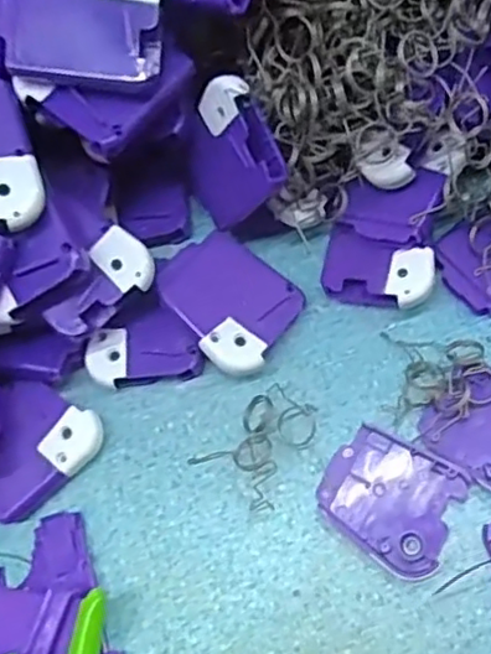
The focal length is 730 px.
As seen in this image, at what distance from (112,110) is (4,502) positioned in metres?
0.175

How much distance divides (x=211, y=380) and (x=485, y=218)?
152mm

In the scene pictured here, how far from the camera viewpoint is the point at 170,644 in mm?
311

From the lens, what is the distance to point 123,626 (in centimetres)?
31.7

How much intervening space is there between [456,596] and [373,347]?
0.394ft

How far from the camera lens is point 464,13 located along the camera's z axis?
12.40 inches

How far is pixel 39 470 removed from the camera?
341mm

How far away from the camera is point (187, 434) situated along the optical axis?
0.345 m

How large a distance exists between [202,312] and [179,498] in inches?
3.35

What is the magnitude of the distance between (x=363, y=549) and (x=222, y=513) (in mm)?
66

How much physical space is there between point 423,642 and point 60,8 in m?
0.294

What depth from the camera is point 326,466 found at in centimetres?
32.6

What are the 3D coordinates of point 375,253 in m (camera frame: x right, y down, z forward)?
(0.062, -0.033, 0.341)

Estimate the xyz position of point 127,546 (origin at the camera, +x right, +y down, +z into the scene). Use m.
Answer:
(-0.051, 0.100, 0.330)

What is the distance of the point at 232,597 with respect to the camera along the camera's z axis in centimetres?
31.3

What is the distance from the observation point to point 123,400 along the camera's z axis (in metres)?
0.355

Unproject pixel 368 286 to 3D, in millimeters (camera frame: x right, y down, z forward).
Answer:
(59, -17, 337)

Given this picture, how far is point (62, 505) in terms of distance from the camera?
34.2 centimetres
